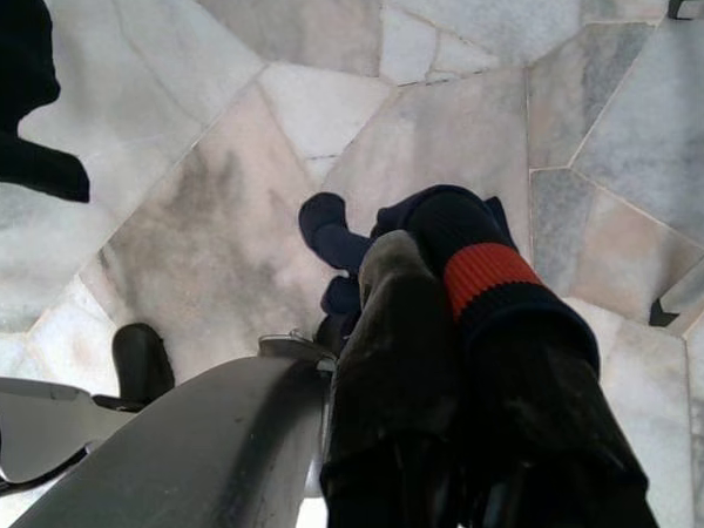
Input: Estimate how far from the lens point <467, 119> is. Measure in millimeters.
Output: 640 millimeters.
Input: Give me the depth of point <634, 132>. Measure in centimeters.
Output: 62.5 centimeters.
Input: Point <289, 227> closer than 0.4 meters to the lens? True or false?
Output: False.
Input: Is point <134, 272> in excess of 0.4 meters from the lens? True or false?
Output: True.
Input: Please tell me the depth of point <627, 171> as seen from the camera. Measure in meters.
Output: 0.623 meters.
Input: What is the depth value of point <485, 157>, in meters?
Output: 0.637 meters.
